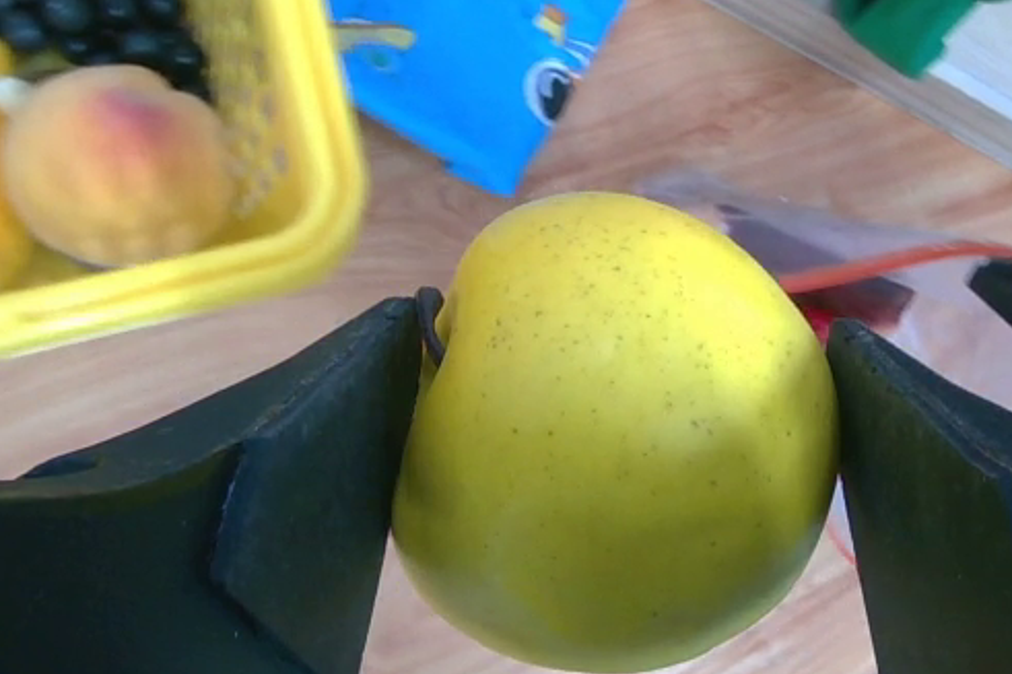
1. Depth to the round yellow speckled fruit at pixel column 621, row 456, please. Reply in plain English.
About 11 cm from the camera.
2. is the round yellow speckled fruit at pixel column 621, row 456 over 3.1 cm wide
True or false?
True
